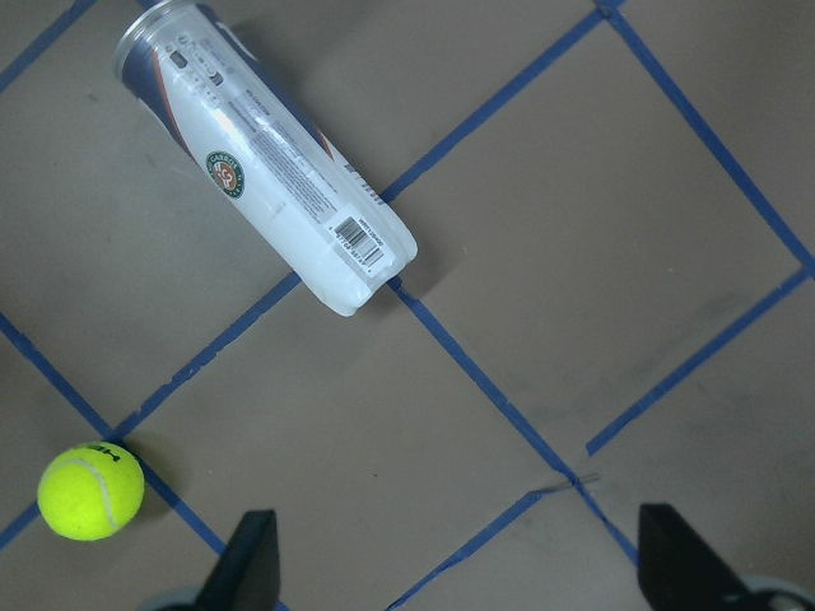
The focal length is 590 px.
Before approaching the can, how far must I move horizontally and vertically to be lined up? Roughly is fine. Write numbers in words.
left by ten centimetres, up by thirteen centimetres
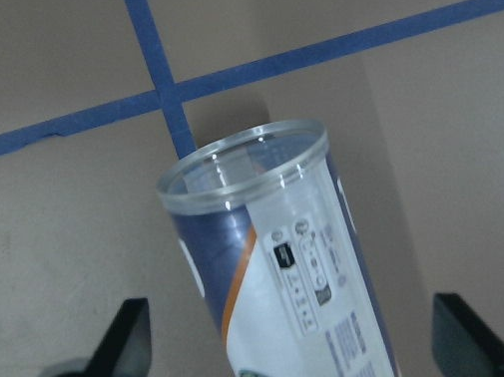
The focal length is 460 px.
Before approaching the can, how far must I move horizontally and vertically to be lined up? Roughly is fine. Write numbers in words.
left by one centimetre, up by three centimetres
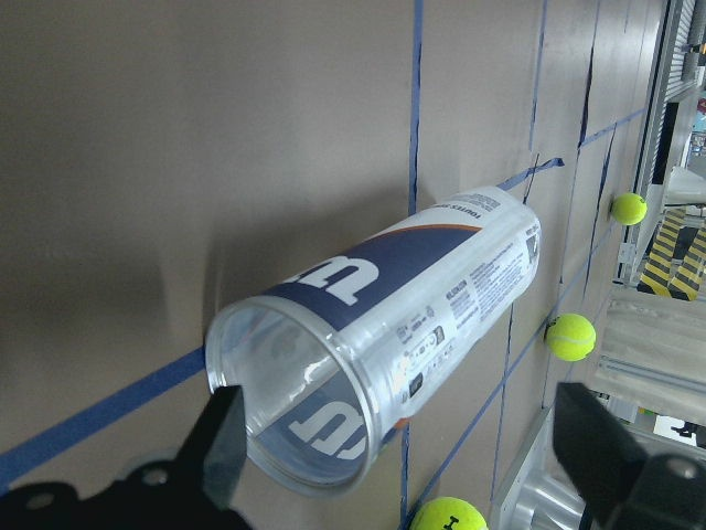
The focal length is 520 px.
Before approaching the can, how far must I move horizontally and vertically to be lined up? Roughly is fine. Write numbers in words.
left by two centimetres, up by one centimetre
